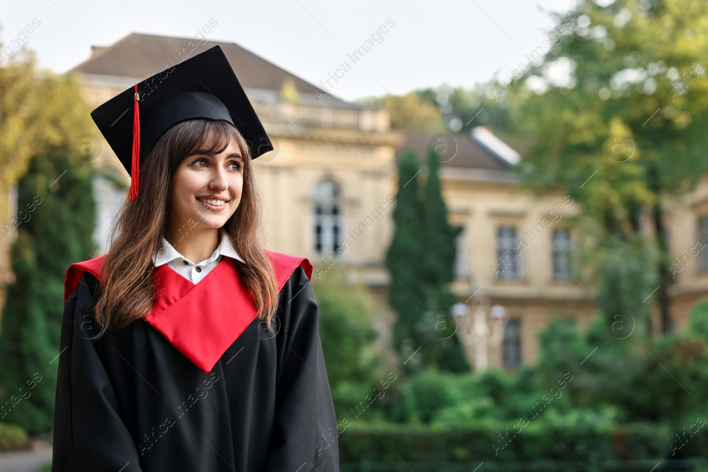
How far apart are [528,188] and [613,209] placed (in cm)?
469

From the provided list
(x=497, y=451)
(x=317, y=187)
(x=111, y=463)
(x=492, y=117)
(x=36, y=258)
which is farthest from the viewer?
(x=492, y=117)

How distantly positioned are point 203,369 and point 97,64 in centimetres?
537

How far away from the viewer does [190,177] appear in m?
2.59

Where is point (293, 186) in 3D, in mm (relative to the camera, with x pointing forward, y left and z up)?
(28266, 2178, 1771)

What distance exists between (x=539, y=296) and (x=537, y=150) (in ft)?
34.2

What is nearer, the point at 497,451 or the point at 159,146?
the point at 159,146

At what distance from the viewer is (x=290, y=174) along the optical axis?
2817cm

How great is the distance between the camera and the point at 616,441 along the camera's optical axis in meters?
13.4

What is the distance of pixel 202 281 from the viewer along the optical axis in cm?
262

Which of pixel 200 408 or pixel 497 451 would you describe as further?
pixel 497 451

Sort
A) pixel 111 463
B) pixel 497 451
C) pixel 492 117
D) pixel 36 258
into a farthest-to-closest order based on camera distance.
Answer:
1. pixel 492 117
2. pixel 36 258
3. pixel 497 451
4. pixel 111 463

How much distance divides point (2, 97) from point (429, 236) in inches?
627

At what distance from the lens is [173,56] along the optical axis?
610cm

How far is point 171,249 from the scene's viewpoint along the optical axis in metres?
2.67

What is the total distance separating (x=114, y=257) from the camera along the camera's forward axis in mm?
2629

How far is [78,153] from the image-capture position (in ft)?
58.8

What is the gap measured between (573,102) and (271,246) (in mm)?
20498

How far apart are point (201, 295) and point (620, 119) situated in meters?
20.4

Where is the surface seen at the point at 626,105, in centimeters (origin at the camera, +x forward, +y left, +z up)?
(2116, -735, 351)

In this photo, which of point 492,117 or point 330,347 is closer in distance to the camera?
point 330,347

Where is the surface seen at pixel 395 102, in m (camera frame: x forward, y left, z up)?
(39.75, -2.10, 6.78)

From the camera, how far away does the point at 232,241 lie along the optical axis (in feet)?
9.03
